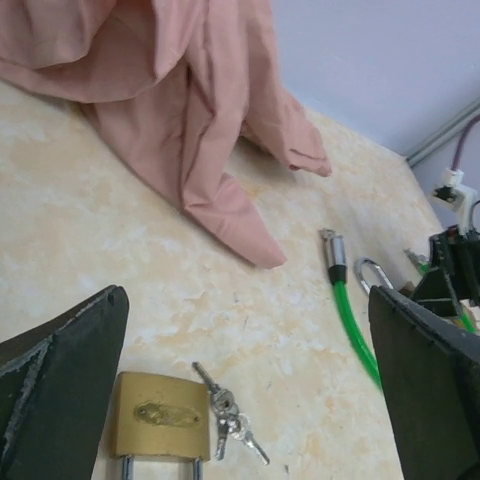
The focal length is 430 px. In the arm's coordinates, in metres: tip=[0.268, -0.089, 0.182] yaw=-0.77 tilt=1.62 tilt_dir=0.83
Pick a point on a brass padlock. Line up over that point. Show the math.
Brass padlock: pixel (161, 402)
Going straight down, the gripper lands at: (76, 437)
Offset right in the picture ~ 0.044 m
Offset up in the picture ~ 0.026 m
Picture right, in the arm's axes = (cos(yaw), sin(yaw)) = (cos(-0.77), sin(-0.77)) = (0.718, -0.696)
Picture up, in the arm's axes = (-sin(yaw), cos(yaw)) = (0.696, 0.718)
Move = offset right * picture right + offset up * picture up = 0.044 * (0.718, -0.696) + 0.026 * (0.696, 0.718) = (0.050, -0.012) m
Goal = tip + move = (0.268, -0.089) + (0.050, -0.012) = (0.318, -0.101) m
Distance to move = sqrt(0.050**2 + (-0.012)**2) = 0.051 m
Lined up before the move (within 0.02 m)? 0.051 >= 0.02, so no
